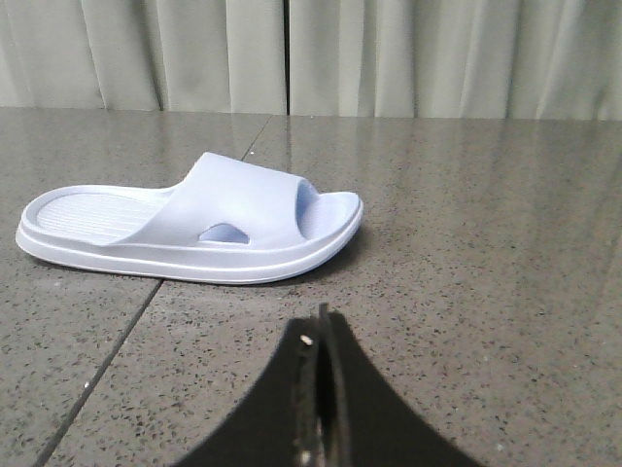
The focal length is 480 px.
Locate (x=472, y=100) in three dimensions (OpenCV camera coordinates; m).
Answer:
(0.238, -0.175, 0.695)

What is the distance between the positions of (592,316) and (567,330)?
0.92 inches

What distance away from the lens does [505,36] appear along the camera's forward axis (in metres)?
0.651

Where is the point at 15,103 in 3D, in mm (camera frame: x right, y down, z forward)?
(-465, -188, 766)

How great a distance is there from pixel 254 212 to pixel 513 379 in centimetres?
16.9

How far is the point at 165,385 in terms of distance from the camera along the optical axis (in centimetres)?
22.2

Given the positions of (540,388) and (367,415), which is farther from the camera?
(540,388)

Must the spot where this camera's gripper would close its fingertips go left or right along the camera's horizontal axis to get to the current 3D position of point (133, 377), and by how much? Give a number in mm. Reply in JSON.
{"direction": "left", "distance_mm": 85}

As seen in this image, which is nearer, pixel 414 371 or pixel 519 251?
pixel 414 371

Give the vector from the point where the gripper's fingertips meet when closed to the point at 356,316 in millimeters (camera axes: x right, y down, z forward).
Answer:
(24, 21, 153)

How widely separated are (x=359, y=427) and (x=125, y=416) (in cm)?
17.0

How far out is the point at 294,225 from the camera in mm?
300

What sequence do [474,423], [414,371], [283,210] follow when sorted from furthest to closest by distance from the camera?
[283,210] > [414,371] > [474,423]

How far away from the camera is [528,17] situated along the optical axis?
2.122 feet

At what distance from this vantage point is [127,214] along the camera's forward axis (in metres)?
0.334

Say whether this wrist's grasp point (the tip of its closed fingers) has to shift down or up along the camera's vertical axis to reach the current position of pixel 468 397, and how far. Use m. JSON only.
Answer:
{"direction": "down", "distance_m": 0.047}

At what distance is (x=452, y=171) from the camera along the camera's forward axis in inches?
19.48

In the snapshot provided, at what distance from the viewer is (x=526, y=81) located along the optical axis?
687mm

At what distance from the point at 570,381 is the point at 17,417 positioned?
248 mm

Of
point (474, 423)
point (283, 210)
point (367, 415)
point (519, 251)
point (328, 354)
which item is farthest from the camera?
point (519, 251)

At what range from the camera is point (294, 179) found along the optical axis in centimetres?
34.3

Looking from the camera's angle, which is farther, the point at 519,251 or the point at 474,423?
the point at 519,251

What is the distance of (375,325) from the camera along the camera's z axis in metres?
0.264

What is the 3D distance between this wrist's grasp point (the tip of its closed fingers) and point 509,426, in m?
0.130

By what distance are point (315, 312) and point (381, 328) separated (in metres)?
0.038

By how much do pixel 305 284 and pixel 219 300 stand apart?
0.178 feet

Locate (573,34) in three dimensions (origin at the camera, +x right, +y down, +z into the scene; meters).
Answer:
(0.354, -0.249, 0.642)
